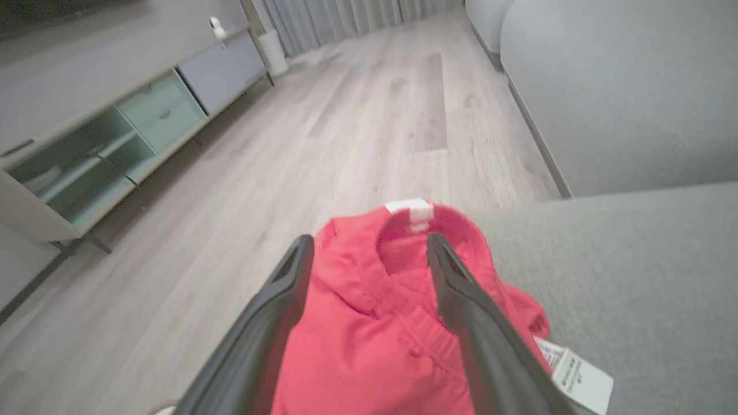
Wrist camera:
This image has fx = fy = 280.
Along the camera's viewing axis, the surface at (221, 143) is 6.1 feet out.
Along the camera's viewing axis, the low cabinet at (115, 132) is 4.4 feet out.
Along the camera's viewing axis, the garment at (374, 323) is 0.6 feet out.
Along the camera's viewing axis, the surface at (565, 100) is 2.0 feet out.
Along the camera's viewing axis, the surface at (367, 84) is 6.1 feet out.
